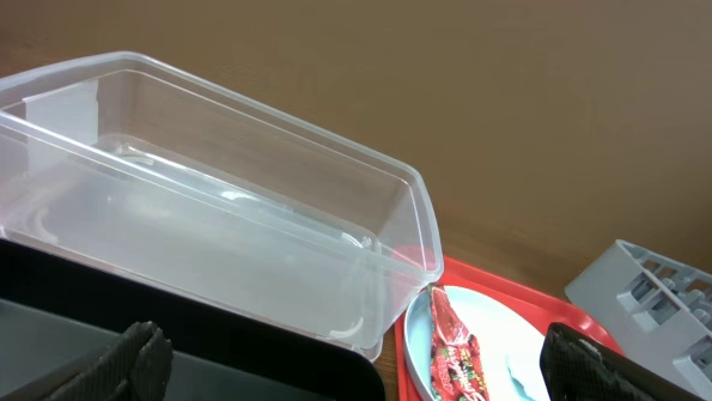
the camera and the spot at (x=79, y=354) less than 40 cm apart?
Yes
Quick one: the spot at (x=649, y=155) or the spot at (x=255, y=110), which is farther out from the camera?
The spot at (x=649, y=155) sits farther back.
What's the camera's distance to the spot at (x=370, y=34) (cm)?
I'd estimate 53.7 cm.
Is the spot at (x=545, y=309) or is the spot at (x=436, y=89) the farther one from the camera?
I'd go with the spot at (x=436, y=89).
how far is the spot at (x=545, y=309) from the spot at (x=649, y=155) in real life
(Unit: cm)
I get 34.7 cm.
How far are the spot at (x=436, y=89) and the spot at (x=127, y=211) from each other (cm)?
Roughly 45.0 cm.
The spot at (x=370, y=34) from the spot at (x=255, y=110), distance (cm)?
About 23.6 cm.
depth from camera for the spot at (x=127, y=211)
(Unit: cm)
Roughly 25.2 cm from the viewpoint.
